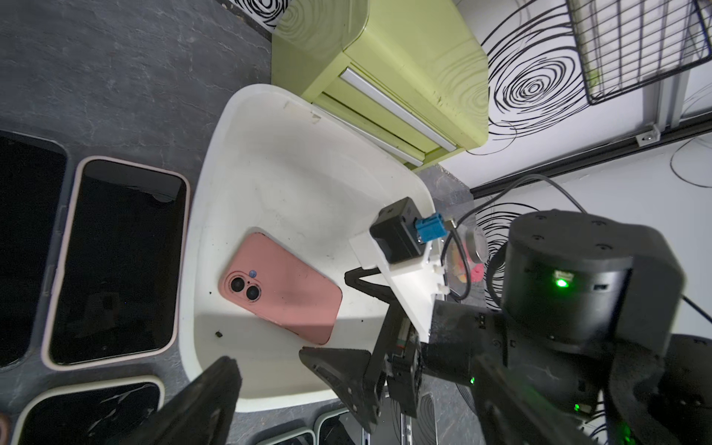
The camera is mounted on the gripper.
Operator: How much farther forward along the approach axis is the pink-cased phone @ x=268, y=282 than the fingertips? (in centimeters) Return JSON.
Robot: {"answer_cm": 15.9}
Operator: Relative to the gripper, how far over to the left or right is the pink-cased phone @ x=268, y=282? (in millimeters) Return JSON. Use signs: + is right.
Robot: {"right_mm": -95}
